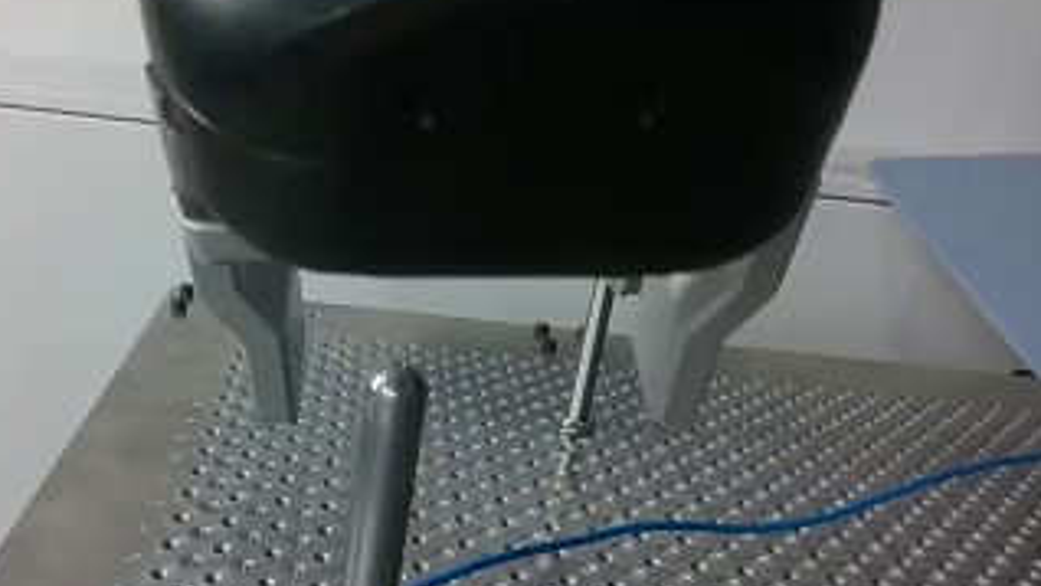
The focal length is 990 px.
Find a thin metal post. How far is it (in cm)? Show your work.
Pixel: (391, 433)
Opposite edges: (348, 534), (403, 542)
Span in pixels = sqrt((403 - 348)**2 + (542 - 534)**2) = 56 px
Real span ~ 1.1 cm
Depth = focal length * real span / span in pixels = 990 * 1.1 / 56 = 19.4 cm
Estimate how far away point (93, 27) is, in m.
1.106
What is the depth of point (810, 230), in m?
1.096
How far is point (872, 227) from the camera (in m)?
1.091
